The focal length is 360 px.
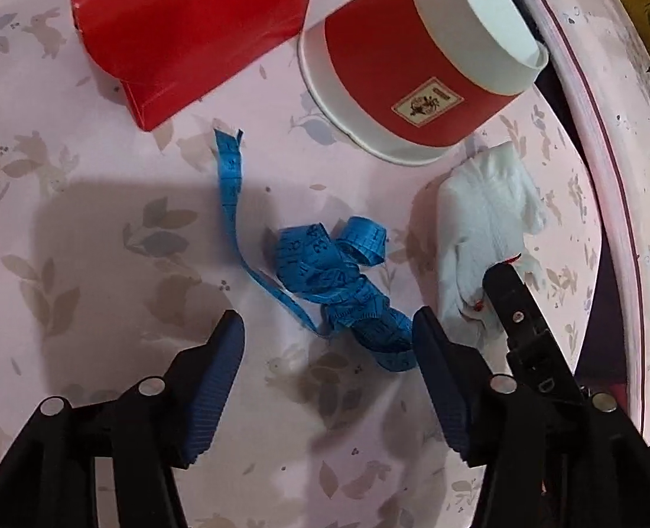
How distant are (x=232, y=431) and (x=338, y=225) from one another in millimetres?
94

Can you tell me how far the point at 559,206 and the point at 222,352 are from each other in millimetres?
262

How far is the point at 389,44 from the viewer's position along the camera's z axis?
4.09 inches

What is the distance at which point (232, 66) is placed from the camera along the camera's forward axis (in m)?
0.126

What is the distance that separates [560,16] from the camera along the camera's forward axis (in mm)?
219

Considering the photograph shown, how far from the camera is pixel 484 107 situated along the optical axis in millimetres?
113

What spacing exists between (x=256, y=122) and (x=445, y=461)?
196 millimetres

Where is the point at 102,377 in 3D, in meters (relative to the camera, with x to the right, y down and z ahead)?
(-0.077, 0.042, 0.107)

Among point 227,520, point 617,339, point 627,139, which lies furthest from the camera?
point 617,339

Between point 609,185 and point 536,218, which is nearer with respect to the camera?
point 536,218

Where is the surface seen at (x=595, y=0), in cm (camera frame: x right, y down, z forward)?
(40.7, -37.0, 31.4)

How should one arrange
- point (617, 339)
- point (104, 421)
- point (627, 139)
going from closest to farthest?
point (104, 421), point (627, 139), point (617, 339)

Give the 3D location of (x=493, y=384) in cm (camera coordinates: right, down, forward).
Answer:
(4.0, 3.0, 7.8)

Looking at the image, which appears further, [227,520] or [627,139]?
[627,139]

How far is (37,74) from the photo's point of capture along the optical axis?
9.3 cm

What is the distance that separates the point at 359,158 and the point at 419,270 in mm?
60

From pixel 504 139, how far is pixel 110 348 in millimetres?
242

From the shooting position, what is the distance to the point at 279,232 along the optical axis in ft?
0.456

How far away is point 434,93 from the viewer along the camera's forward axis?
11.0cm

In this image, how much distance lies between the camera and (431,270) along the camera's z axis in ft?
0.567

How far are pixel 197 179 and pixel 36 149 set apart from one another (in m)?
0.065

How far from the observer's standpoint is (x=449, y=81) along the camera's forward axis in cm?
10.2
